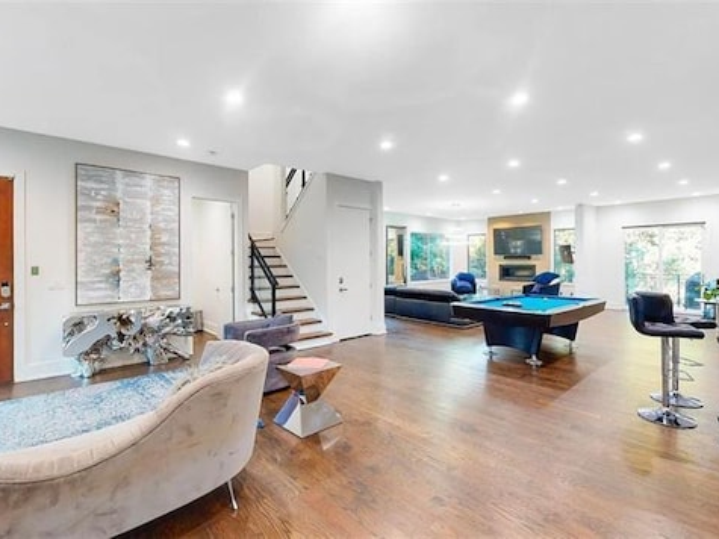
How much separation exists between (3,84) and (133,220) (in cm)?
221

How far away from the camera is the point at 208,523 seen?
214 centimetres

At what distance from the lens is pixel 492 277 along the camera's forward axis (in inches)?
518

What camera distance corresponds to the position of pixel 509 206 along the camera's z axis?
1136cm

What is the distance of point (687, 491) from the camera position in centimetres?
239

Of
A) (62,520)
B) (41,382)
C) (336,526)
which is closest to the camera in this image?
(62,520)

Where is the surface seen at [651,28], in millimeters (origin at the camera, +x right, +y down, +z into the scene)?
(1951, -1612, 2587)

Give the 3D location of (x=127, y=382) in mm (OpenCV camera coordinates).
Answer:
(-2715, 1322, 4561)

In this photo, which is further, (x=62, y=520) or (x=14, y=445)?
(x=14, y=445)

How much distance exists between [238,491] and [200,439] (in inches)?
25.9

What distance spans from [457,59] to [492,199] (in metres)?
7.53

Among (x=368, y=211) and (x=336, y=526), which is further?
(x=368, y=211)

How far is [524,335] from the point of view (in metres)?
5.41

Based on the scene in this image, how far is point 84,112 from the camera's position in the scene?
4.04m

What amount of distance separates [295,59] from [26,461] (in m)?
2.93

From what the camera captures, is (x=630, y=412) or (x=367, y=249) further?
(x=367, y=249)

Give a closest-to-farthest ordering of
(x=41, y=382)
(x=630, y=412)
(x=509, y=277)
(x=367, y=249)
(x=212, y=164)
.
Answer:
(x=630, y=412), (x=41, y=382), (x=212, y=164), (x=367, y=249), (x=509, y=277)

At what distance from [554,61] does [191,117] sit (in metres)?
3.52

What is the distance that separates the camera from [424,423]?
341 cm

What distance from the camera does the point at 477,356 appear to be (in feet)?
18.6

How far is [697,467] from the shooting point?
2.67 metres

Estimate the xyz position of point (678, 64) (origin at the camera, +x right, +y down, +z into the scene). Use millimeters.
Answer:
(2560, -1644, 3105)

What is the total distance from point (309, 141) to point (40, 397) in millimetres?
4131
